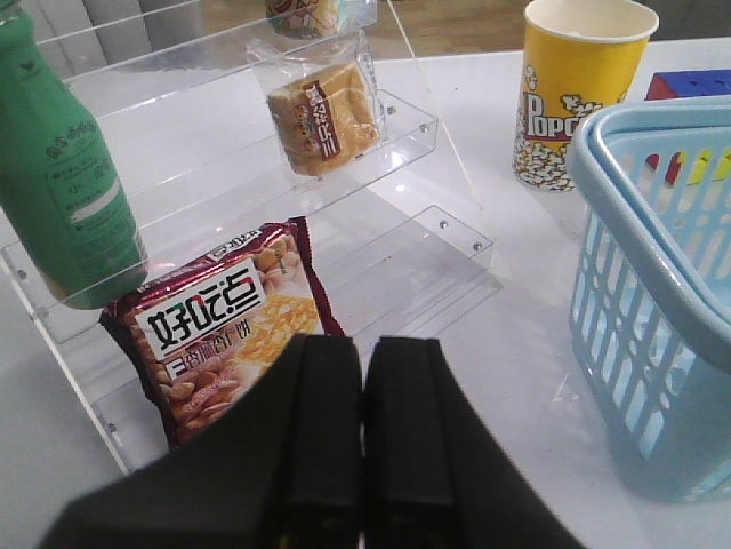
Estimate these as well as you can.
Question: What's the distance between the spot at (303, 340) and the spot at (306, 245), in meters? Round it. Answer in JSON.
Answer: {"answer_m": 0.29}

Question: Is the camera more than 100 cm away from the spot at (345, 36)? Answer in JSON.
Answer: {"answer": false}

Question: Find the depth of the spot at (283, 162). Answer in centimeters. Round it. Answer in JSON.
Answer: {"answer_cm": 47}

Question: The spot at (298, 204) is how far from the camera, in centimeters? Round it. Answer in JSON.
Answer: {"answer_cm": 42}

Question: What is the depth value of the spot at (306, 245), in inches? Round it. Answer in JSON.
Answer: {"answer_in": 16}

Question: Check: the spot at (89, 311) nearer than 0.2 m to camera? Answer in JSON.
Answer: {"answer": false}

